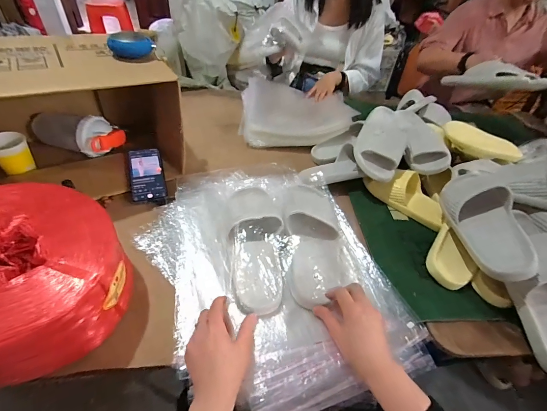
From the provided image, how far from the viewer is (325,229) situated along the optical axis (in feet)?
1.861

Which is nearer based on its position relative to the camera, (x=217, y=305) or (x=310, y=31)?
(x=217, y=305)

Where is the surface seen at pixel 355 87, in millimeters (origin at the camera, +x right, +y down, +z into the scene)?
(367, -527, 1280)

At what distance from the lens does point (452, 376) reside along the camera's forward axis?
1144 millimetres

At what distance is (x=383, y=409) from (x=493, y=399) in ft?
3.898

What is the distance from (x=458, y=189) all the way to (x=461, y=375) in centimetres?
100.0

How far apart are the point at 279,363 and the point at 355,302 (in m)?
0.149

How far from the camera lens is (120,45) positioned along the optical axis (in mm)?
584

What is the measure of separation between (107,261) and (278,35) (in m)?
0.728

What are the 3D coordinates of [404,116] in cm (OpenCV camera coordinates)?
(37.0, -24.9, 80.7)

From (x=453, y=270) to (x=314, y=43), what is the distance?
1.032 meters

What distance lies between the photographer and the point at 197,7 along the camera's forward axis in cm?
222.1

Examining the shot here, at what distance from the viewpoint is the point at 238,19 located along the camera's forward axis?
235.8 centimetres

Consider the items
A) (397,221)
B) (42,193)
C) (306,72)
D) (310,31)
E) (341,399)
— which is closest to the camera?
(341,399)

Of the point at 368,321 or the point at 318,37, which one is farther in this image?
the point at 318,37

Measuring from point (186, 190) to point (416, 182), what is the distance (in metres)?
0.568

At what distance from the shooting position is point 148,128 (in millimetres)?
784

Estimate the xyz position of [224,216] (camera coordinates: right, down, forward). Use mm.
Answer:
(-102, 22, 594)

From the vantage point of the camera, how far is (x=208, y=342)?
392 millimetres

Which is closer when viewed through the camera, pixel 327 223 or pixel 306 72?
pixel 327 223

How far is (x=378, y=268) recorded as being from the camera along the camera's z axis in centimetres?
56.6

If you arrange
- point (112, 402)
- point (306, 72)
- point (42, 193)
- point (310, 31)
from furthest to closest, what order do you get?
point (306, 72)
point (310, 31)
point (112, 402)
point (42, 193)

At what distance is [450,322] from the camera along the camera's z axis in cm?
50.2
